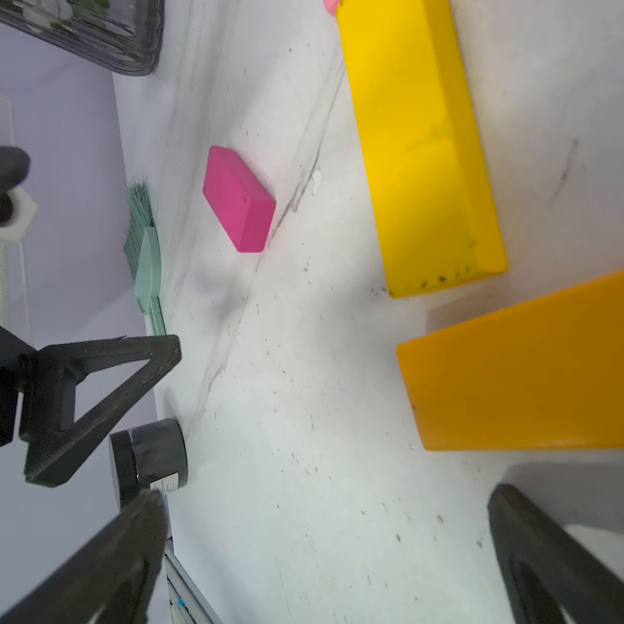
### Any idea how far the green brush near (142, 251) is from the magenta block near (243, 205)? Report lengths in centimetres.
27.8

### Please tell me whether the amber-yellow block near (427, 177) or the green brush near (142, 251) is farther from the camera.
green brush

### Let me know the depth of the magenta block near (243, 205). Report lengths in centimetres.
17.5

